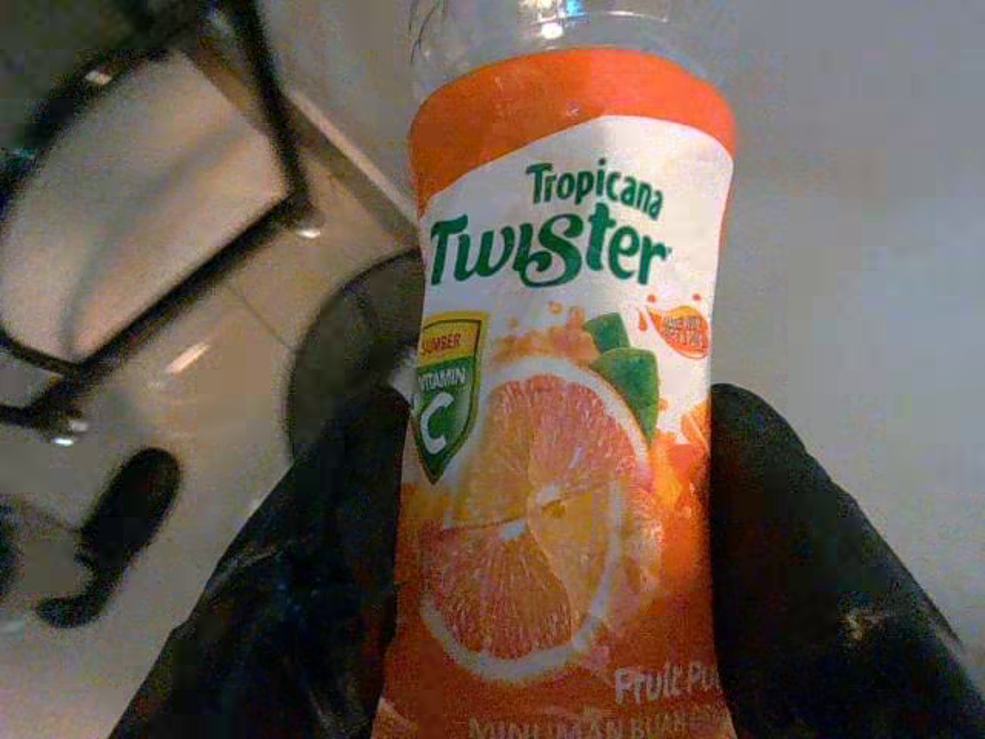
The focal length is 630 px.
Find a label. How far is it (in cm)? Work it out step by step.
Pixel: (573, 170)
Endpoints: (416, 394), (707, 394)
Apparent span = 707 - 416 = 291 px
Physical span ≈ 3.8 cm
Depth = focal length * physical span / apparent span = 630 * 3.8 / 291 = 8.2 cm
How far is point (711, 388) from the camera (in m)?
0.092
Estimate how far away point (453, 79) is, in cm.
9.1
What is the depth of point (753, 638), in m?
0.068
